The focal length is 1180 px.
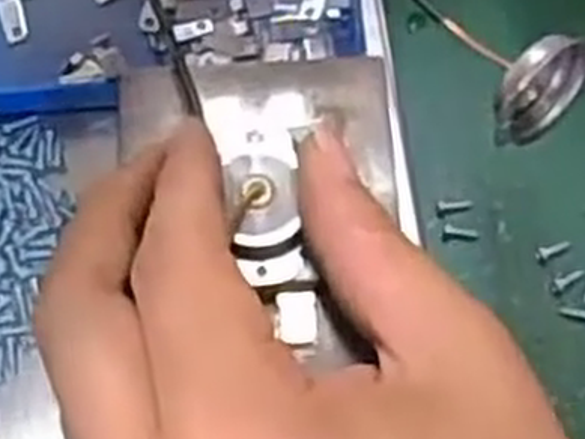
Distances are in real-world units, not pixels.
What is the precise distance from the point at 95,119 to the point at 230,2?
48mm

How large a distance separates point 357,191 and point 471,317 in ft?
0.122

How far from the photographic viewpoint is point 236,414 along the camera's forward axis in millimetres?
199

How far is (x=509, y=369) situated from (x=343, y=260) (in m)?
0.040

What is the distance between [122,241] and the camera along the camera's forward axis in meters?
0.240

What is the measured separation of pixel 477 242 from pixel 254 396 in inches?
5.16

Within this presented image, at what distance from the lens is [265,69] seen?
0.922 feet

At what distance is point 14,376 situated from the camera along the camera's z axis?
0.281 m

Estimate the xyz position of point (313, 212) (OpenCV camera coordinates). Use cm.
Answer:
(0.4, -0.2, 24.9)

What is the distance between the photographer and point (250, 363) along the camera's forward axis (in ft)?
0.679

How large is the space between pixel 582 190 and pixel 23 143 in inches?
5.88

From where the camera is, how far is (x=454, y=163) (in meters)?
0.328

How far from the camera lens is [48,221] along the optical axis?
293 millimetres

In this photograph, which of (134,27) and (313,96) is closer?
(313,96)

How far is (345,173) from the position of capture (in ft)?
0.831

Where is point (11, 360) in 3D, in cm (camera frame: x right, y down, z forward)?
(-6.8, 3.4, 28.2)

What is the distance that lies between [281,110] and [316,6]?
0.152ft

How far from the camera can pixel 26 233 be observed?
0.291 meters

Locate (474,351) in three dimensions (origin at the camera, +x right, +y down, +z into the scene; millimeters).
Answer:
(34, 25, 229)

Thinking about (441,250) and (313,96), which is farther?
(441,250)
